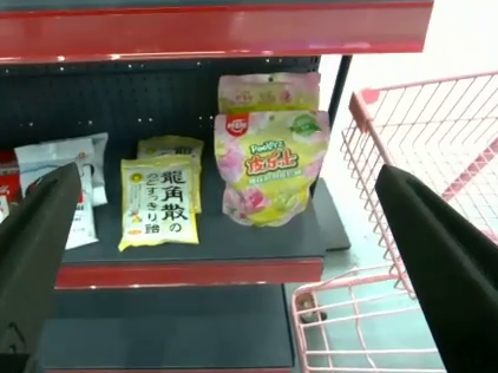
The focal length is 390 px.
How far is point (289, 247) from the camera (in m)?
0.650
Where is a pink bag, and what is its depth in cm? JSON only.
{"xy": [273, 149], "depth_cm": 58.6}
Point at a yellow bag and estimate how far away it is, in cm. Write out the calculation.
Pixel: (158, 202)
Opposite edges: (123, 204), (191, 200)
Size in pixels = √((191 - 123)² + (204 - 200)²) = 68 px
Actual size ≈ 11.9 cm
Distance from the camera = focal length · actual size / size in pixels = 390 · 11.9 / 68 = 68.2 cm
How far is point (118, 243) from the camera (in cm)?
65.2
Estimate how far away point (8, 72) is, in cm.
69.5
